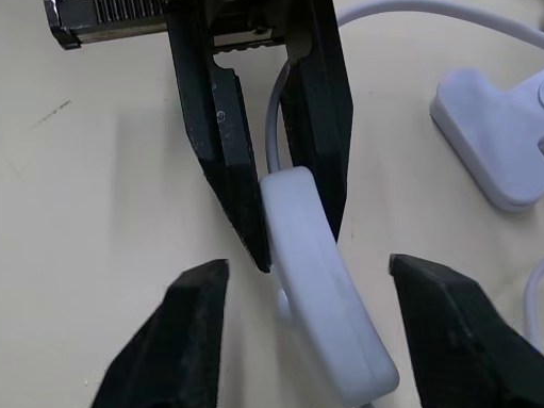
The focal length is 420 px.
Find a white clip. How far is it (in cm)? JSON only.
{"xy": [509, 137], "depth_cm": 19.4}
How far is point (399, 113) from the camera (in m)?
0.211
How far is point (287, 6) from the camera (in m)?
0.119
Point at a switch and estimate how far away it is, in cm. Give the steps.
Pixel: (323, 313)
Edges: (266, 177), (365, 403)
Span in pixels = √((365 − 266)² + (403 − 177)²) = 247 px
True span ≈ 5.5 cm
Distance = focal length × true span ÷ span in pixels = 420 × 5.5 ÷ 247 = 9.4 cm
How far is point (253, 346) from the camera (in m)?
0.154
